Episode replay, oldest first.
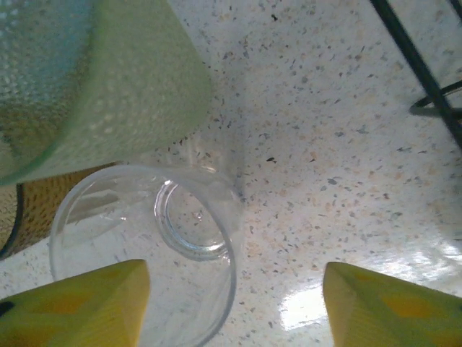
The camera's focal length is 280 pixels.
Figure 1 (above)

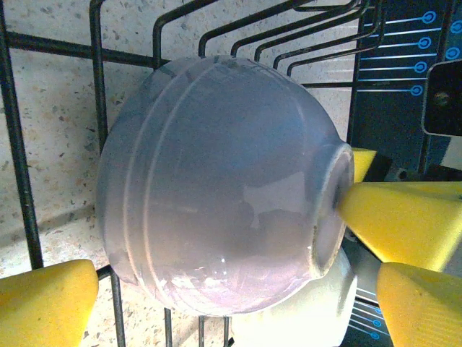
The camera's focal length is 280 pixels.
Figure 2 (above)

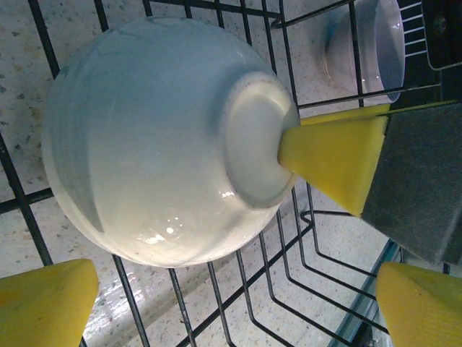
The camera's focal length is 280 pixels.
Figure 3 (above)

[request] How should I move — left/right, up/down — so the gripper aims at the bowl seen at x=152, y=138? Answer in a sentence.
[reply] In its own frame, the gripper should go toward the bowl seen at x=152, y=138 by 2.5 cm to the left and 4.4 cm up.
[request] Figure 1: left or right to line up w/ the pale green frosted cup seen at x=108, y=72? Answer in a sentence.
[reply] Compared with the jaws, the pale green frosted cup seen at x=108, y=72 is off to the left.
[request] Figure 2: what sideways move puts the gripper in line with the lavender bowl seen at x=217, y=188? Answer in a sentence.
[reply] The arm's lateral step to align the jaws with the lavender bowl seen at x=217, y=188 is 0.5 cm to the left.
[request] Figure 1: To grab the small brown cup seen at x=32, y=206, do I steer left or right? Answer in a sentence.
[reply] The lateral correction needed for the small brown cup seen at x=32, y=206 is to the left.
